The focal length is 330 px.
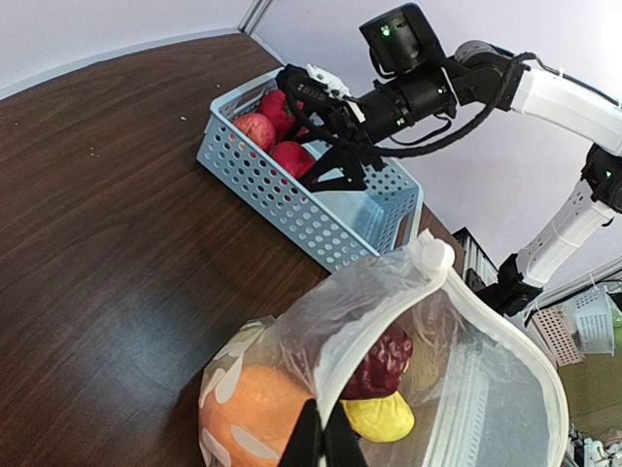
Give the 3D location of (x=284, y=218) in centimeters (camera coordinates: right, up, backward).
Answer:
(-4.1, 2.9, -38.1)

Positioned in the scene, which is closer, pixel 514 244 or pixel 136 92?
pixel 136 92

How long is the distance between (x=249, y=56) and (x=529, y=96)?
1.662 ft

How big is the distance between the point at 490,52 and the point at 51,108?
493 millimetres

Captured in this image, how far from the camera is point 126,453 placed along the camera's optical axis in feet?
0.637

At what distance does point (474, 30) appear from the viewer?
484 millimetres

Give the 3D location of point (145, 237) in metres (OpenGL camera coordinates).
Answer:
(-0.173, 0.005, -0.295)

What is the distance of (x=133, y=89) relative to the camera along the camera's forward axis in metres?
0.364

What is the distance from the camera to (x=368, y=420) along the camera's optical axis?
0.687 ft

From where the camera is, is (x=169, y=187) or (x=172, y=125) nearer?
(x=169, y=187)

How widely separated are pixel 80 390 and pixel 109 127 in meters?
0.289

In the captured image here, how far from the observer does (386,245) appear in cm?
46.3

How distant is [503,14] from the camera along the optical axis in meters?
0.440

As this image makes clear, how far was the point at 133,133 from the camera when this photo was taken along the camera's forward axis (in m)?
0.336

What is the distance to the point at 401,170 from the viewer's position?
0.508m

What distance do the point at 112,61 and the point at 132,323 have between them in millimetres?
376

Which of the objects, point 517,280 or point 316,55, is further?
point 316,55
